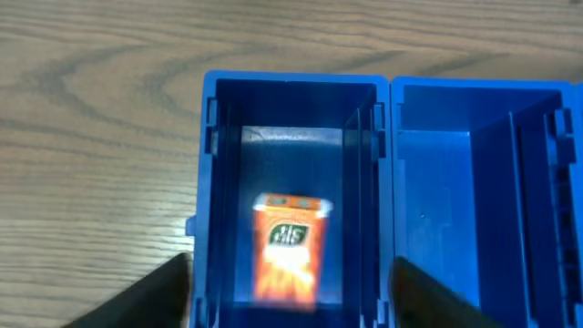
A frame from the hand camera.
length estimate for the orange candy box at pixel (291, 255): 7 cm
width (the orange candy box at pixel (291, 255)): 4 cm
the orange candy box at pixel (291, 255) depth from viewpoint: 18 cm
